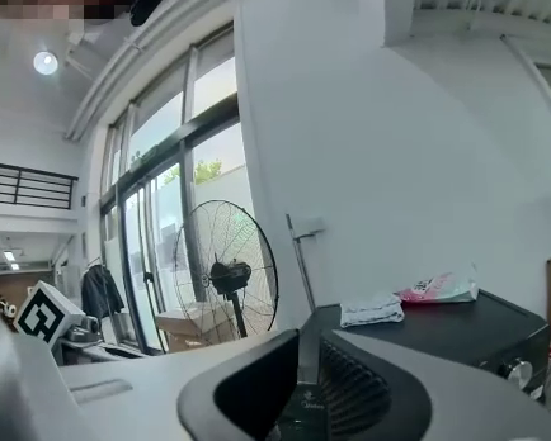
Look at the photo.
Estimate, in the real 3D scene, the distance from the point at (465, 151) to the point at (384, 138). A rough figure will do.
Roughly 474 millimetres
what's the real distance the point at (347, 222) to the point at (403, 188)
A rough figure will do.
Roughly 356 millimetres
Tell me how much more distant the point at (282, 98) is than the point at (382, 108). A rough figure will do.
Roughly 299 millimetres
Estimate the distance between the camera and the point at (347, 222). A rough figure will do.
Roughly 990 millimetres
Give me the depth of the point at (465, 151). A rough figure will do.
Roughly 721 millimetres
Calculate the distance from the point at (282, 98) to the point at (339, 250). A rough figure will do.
Roughly 1097 millimetres
